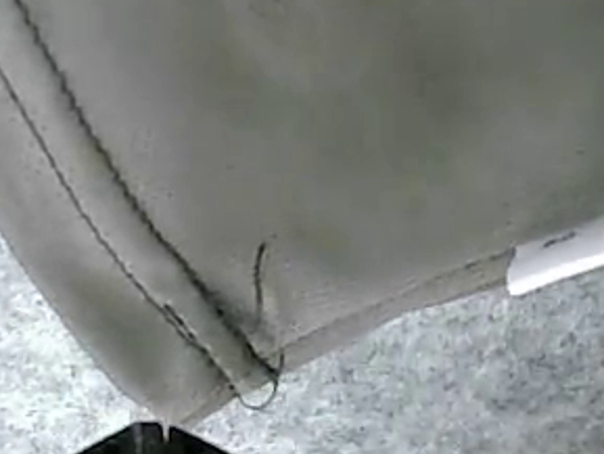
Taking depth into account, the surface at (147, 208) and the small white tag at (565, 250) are 62 millimetres apart.
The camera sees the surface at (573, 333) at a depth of 170 millimetres.
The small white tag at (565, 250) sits 145 millimetres from the camera.
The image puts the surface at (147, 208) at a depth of 140 millimetres.
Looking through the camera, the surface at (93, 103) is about 134 millimetres away.
